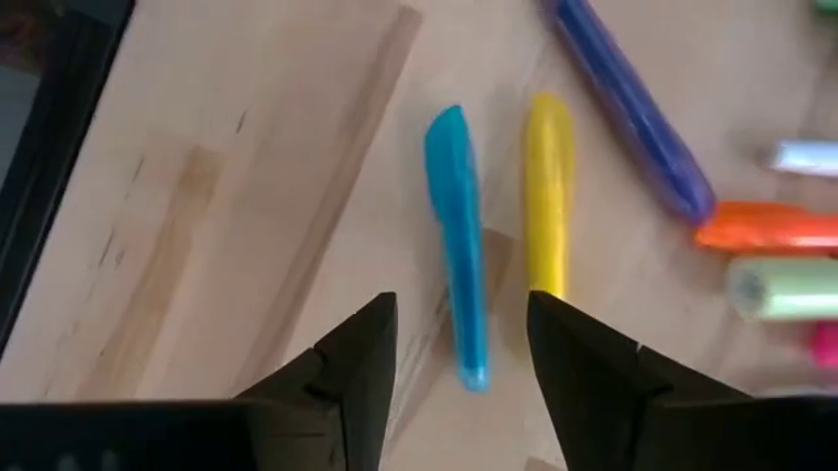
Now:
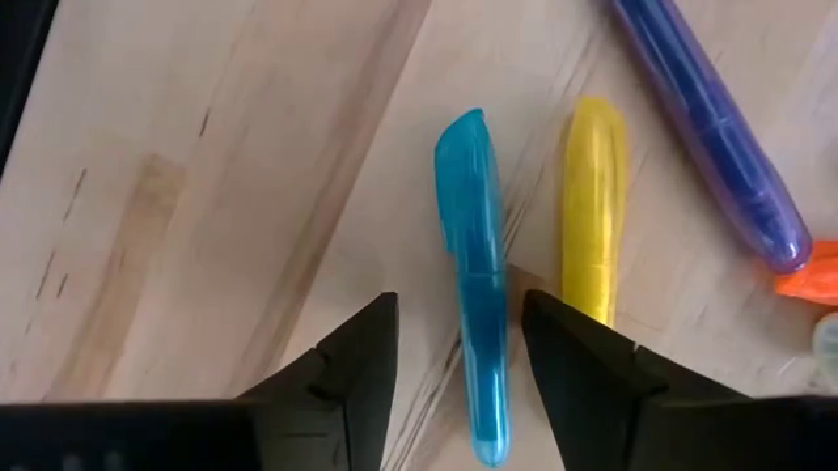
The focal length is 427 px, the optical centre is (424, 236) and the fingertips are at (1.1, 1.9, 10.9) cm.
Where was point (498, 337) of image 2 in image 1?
[479, 288]
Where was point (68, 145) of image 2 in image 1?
[130, 140]
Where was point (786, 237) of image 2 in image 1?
[698, 198]
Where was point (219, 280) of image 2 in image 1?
[250, 249]
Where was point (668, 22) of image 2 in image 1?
[598, 37]
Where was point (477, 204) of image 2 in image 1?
[459, 185]
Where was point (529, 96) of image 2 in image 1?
[498, 91]
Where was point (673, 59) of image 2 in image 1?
[604, 65]
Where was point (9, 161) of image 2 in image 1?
[82, 150]
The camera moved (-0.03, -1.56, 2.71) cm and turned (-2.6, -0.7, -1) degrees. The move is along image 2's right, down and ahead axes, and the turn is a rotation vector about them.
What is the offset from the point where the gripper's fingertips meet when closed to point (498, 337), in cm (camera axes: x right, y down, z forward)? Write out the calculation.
In image 1: (479, 288)
Lens distortion: small
Without the rotation = (479, 288) rotated by (2.6, 0.7, 1) degrees = (483, 269)
Shift in y = 269 - 337 = -68 px
Pixels from centre = 269 - 236 = 33 px
Depth = (focal length * move down - pixels from centre * move ahead) / shift = (427 * (-1.56) - 33 * 2.71) / (-68) = (-666.12 - 89.43) / (-68) = -755.55 / (-68) = 11.1 cm
Right of the camera = (x - centre x) * depth / focal length = (498 - 424) * 11.1 / 427 = 1.9 cm
Down from the camera = (y - centre y) * depth / focal length = (337 - 236) * 11.1 / 427 = 2.6 cm
Offset = (right, down, depth) - fingertips = (1.9, 2.6, 11.1) - (1.1, 1.9, 10.9) = (0.8, 0.7, 0.2) cm
Between the fingers? yes
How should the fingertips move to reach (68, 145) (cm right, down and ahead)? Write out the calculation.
In image 1: (130, 140)
Lens distortion: small
Without the rotation = (130, 140) rotated by (2.6, 0.7, 1) degrees = (136, 115)
Shift in x = 136 - 68 = 68 px
Pixels from centre = 136 - 424 = -288 px
Depth = (focal length * move right - pixels from centre * move ahead) / shift = (427 * (-0.03) - (-288) * 2.71) / 68 = (-12.81 - (-780.48)) / 68 = 767.67 / 68 = 11.3 cm
Right of the camera: about -9.6 cm
Down from the camera: about -2.4 cm
Offset = (right, down, depth) - fingertips = (-9.6, -2.4, 11.3) - (1.1, 1.9, 10.9) = (-10.7, -4.3, 0.4) cm
Between the fingers? no
